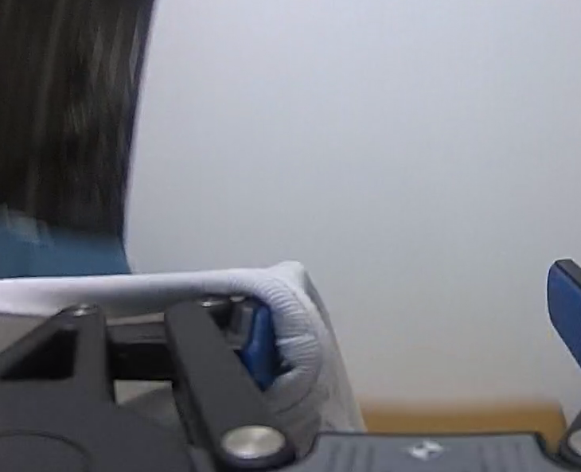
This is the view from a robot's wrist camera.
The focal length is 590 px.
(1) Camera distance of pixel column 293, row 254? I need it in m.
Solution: About 1.470 meters.
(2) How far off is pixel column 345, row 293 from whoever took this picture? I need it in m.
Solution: I'd estimate 1.420 meters.
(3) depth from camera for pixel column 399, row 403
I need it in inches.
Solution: Approximately 53.4 inches.
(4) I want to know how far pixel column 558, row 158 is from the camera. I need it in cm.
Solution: 127.2 centimeters, roughly.
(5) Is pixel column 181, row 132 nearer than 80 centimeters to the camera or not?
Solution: nope
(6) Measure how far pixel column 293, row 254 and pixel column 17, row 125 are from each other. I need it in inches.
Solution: Best guess: 46.0 inches.
